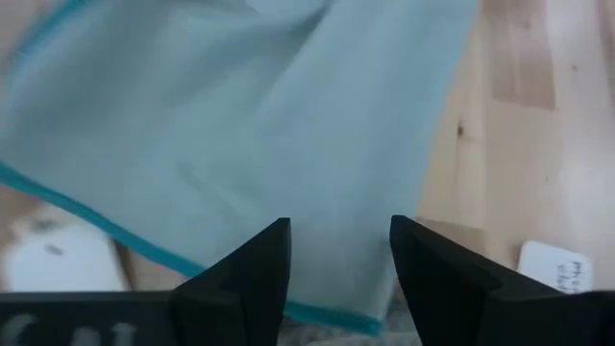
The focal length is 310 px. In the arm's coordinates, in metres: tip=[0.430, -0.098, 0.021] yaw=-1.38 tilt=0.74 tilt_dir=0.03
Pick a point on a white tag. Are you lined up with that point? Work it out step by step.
White tag: pixel (558, 267)
Going straight down, the gripper lands at: (327, 241)
Gap right in the picture: about 0.108 m
Gap up in the picture: about -0.010 m
Picture right, in the arm's axes = (cos(yaw), sin(yaw)) = (cos(-1.38), sin(-1.38)) = (0.190, -0.982)
Picture up, in the arm's axes = (-sin(yaw), cos(yaw)) = (0.982, 0.190)
Move = gap right * picture right + gap up * picture up = 0.108 * (0.190, -0.982) + (-0.010) * (0.982, 0.190) = (0.011, -0.108) m
New position = tip + move = (0.430, -0.098) + (0.011, -0.108) = (0.441, -0.206) m
Distance to move = sqrt(0.011^2 + (-0.108)^2) = 0.109 m
Lined up (within 0.02 m)? 0.109 >= 0.02, so no
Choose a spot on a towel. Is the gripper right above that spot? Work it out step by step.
Towel: pixel (209, 116)
Going straight down, the gripper lands at: (327, 241)
Gap right in the picture: about -0.054 m
Gap up in the picture: about 0.055 m
Picture right, in the arm's axes = (cos(yaw), sin(yaw)) = (cos(-1.38), sin(-1.38)) = (0.190, -0.982)
Picture up, in the arm's axes = (-sin(yaw), cos(yaw)) = (0.982, 0.190)
Move = gap right * picture right + gap up * picture up = -0.054 * (0.190, -0.982) + 0.055 * (0.982, 0.190) = (0.044, 0.063) m
New position = tip + move = (0.430, -0.098) + (0.044, 0.063) = (0.474, -0.035) m
Distance to move = sqrt(0.044^2 + 0.063^2) = 0.077 m
Lined up (within 0.02 m)? 0.077 >= 0.02, so no
